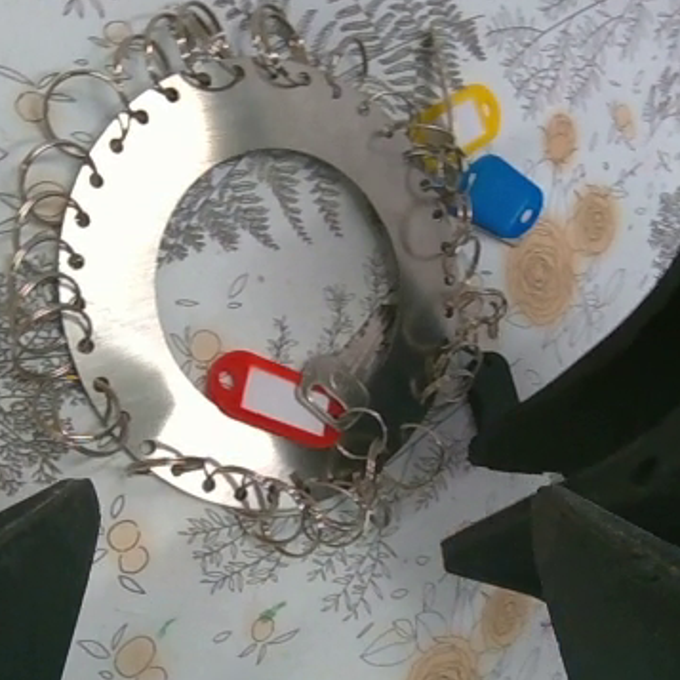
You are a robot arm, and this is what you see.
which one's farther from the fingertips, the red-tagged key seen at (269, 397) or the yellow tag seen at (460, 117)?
the yellow tag
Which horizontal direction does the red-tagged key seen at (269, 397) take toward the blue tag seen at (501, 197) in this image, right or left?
right
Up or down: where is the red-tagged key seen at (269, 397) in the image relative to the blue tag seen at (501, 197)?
down
